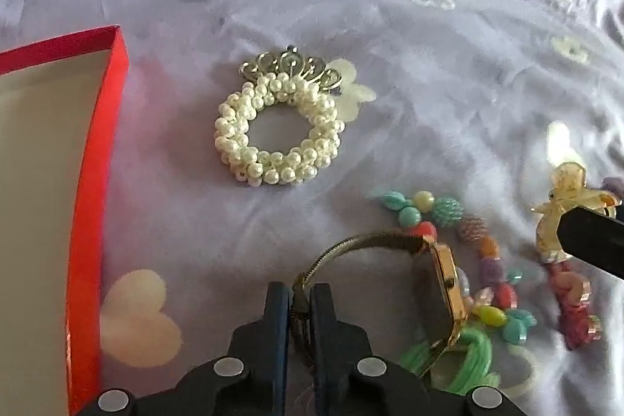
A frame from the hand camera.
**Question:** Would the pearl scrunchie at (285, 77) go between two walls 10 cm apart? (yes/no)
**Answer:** Yes

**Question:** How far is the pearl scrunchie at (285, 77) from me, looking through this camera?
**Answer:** 179 mm

